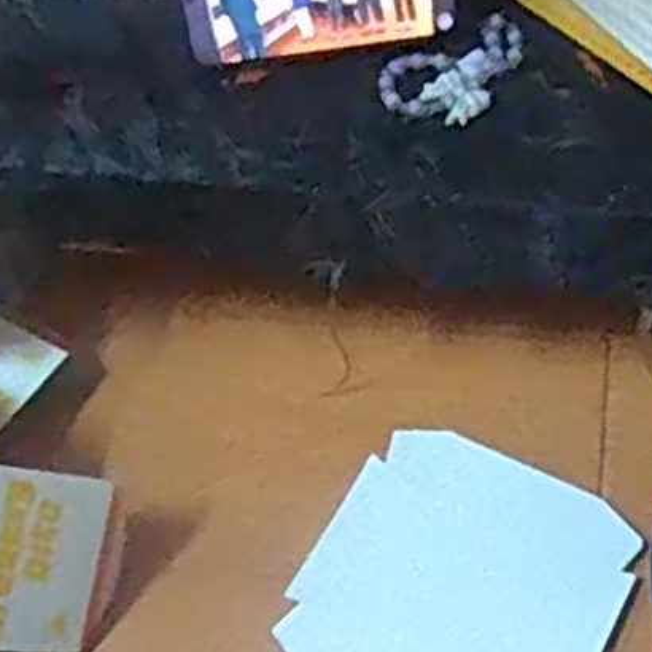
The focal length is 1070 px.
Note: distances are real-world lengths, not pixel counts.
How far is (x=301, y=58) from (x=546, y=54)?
143 millimetres

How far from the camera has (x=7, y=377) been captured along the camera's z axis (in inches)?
27.87

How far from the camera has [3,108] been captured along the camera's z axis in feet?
2.165

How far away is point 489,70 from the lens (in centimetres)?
63.7

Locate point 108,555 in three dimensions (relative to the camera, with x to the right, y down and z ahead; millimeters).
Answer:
(-129, 137, 635)

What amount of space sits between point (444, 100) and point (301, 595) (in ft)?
0.979

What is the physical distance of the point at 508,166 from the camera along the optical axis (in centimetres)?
61.0

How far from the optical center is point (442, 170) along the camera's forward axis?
61.5 centimetres

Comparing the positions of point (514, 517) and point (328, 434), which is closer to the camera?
point (514, 517)

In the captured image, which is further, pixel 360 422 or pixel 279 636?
pixel 360 422

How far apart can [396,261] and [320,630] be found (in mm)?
223

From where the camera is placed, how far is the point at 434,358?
0.733m

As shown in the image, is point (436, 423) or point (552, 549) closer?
point (552, 549)

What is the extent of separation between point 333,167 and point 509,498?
8.84 inches

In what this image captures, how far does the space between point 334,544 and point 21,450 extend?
0.708ft

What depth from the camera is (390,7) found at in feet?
2.128

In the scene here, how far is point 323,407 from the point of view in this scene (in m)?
0.724

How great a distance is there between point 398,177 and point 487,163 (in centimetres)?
5.0

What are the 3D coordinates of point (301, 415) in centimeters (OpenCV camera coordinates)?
(-1.6, 6.1, 72.3)

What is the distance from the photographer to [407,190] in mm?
620

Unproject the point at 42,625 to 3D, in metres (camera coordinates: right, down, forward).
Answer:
(-0.165, 0.174, 0.616)
